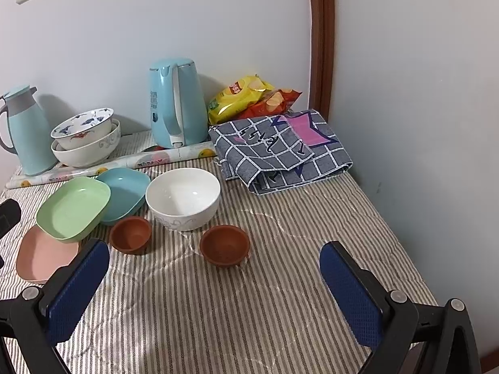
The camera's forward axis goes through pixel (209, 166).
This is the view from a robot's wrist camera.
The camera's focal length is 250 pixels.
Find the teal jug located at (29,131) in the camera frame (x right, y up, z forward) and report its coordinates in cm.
(-49.1, 10.3, 51.5)
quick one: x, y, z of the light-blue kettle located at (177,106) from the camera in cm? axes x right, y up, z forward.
(-8.2, 13.9, 51.9)
